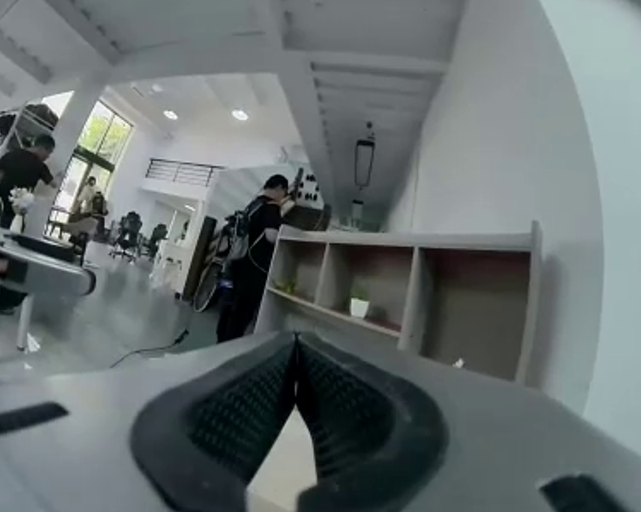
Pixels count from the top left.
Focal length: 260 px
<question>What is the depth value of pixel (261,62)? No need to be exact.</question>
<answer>Estimated at 163 cm.</answer>
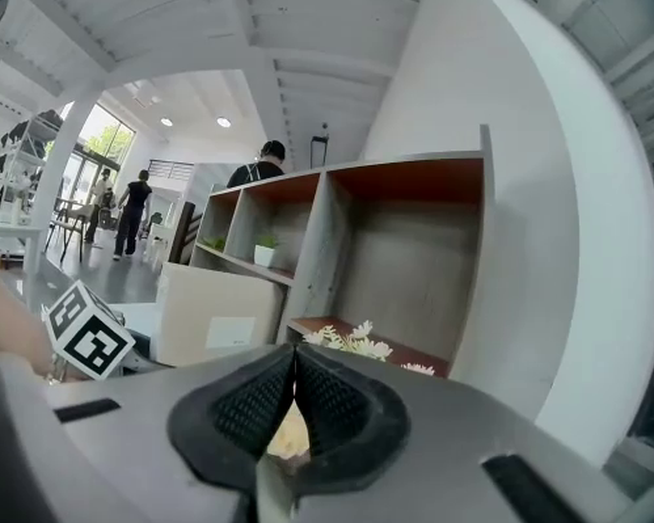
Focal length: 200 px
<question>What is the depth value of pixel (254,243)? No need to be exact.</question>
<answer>Estimated at 58 cm.</answer>
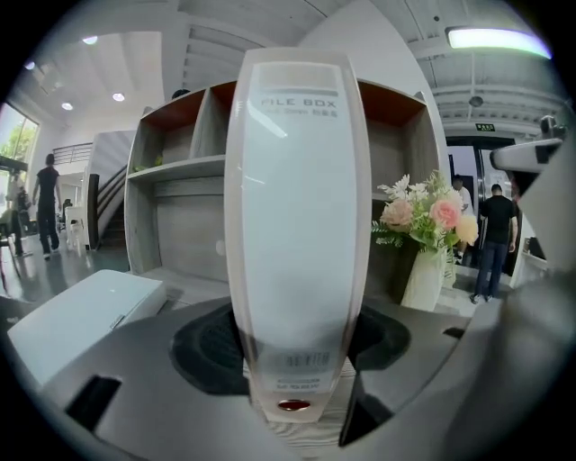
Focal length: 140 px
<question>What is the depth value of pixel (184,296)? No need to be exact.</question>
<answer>Estimated at 29 cm.</answer>
